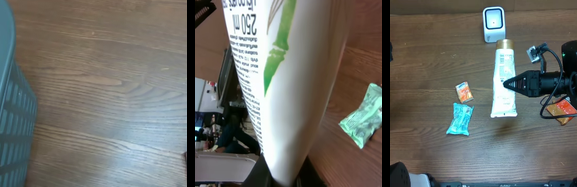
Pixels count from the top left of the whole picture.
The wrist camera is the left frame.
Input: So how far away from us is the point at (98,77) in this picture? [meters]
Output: ~0.48 meters
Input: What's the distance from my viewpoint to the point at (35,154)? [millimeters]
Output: ~444 millimeters
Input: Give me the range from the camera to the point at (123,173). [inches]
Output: ~17 inches
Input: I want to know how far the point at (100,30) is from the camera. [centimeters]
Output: ~50 centimeters
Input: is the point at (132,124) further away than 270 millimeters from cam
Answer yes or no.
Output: Yes
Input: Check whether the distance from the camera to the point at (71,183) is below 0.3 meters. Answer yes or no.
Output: No
